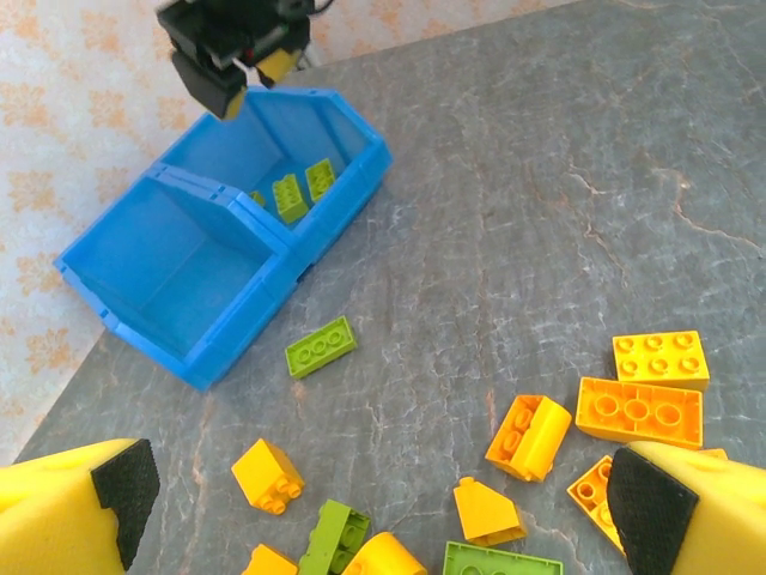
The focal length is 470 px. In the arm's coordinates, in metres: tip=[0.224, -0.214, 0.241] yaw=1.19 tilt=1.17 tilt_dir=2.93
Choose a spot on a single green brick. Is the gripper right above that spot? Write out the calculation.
Single green brick: at (320, 345)
Where the gripper would land: below the picture
Offset right in the picture: about -0.153 m
Offset up in the picture: about 0.195 m
Picture right, in the arm's axes = (cos(yaw), sin(yaw)) = (cos(1.19), sin(1.19)) = (0.372, 0.928)
Picture up, in the arm's axes = (-sin(yaw), cos(yaw)) = (-0.928, 0.372)
Move = offset right * picture right + offset up * picture up = -0.153 * (0.372, 0.928) + 0.195 * (-0.928, 0.372) = (-0.238, -0.069) m
Goal = tip + move = (0.224, -0.214) + (-0.238, -0.069) = (-0.014, -0.283) m
Length of the move = sqrt((-0.238)^2 + (-0.069)^2) = 0.248 m
Lined up (within 0.02 m)? 0.248 >= 0.02, so no
